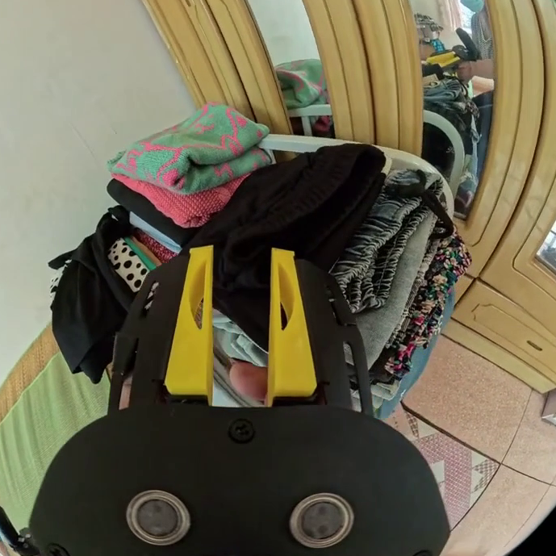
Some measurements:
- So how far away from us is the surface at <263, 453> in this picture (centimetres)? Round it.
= 4
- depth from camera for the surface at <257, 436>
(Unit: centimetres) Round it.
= 5
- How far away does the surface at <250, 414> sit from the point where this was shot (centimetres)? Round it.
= 5
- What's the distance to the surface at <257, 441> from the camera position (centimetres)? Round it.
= 5
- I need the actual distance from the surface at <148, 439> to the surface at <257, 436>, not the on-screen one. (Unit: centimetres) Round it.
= 3
